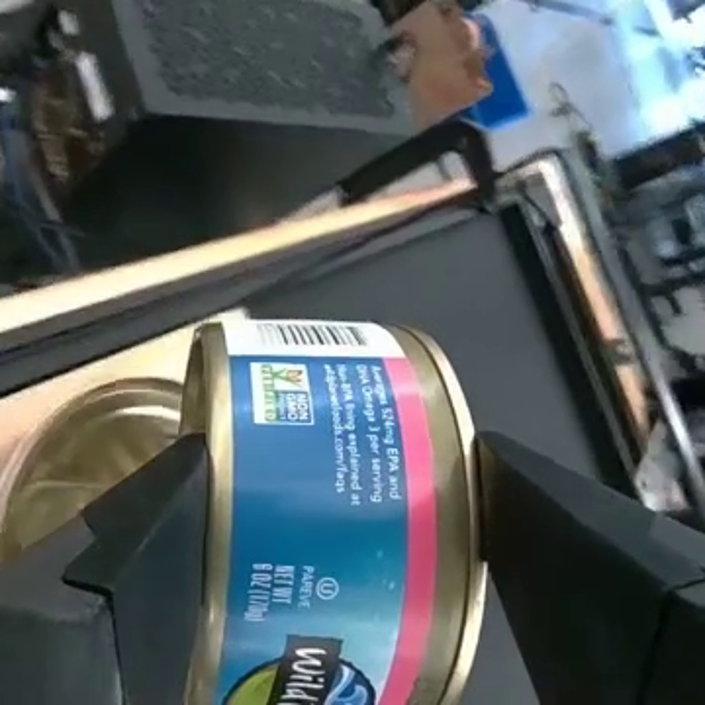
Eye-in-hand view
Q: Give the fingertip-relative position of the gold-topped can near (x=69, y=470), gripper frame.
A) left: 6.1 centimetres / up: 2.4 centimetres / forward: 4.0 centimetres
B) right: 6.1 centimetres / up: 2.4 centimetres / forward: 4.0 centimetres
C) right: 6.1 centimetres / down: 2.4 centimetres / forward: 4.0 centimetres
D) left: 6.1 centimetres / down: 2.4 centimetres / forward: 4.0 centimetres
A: D) left: 6.1 centimetres / down: 2.4 centimetres / forward: 4.0 centimetres
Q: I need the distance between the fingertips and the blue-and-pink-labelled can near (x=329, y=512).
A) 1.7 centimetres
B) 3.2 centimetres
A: A) 1.7 centimetres
